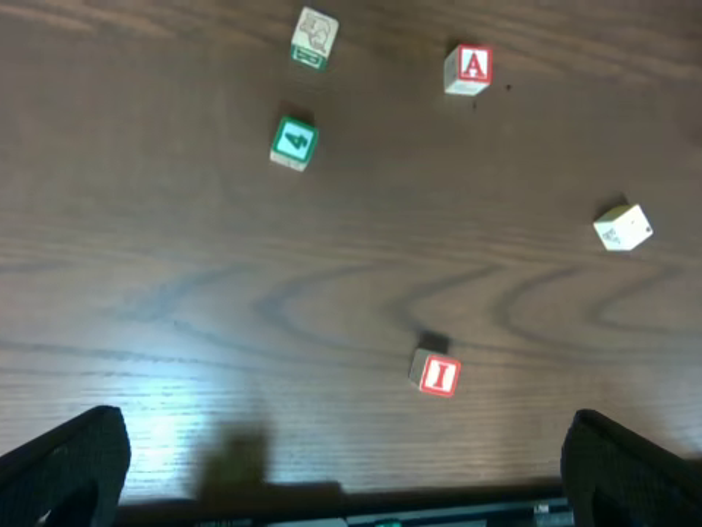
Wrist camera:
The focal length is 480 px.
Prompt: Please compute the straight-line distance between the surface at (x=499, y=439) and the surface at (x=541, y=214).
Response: 21.0 centimetres.

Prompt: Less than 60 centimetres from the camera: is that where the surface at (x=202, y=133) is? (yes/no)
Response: Yes.

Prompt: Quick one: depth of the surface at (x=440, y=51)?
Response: 41.8 centimetres.

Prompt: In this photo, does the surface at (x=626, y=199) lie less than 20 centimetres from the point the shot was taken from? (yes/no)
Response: No.

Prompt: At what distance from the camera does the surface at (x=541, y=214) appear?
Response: 44.0 centimetres.

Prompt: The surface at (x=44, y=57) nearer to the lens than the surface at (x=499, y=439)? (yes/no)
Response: Yes.

